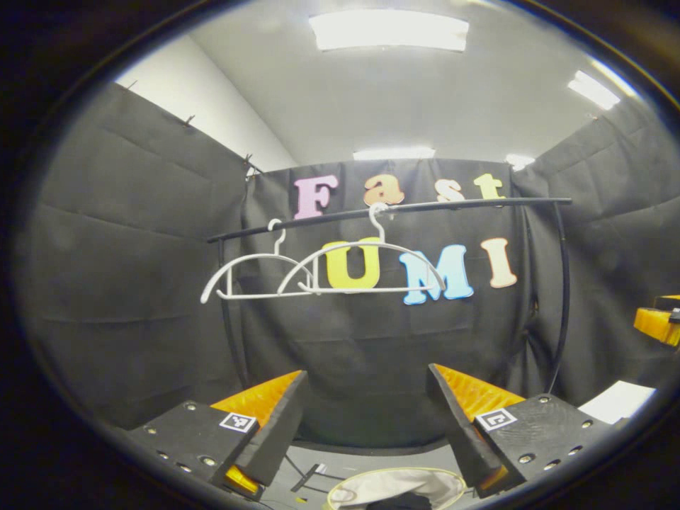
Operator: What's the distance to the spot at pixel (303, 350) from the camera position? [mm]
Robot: 1069 millimeters
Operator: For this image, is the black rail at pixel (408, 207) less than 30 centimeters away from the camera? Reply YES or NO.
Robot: NO
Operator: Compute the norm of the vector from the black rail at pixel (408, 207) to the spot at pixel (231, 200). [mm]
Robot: 1235 millimeters
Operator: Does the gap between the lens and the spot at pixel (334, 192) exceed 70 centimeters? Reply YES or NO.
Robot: YES
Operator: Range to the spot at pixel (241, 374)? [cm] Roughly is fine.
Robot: 56 centimeters
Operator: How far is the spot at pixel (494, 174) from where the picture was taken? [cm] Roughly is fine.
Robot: 111 centimeters
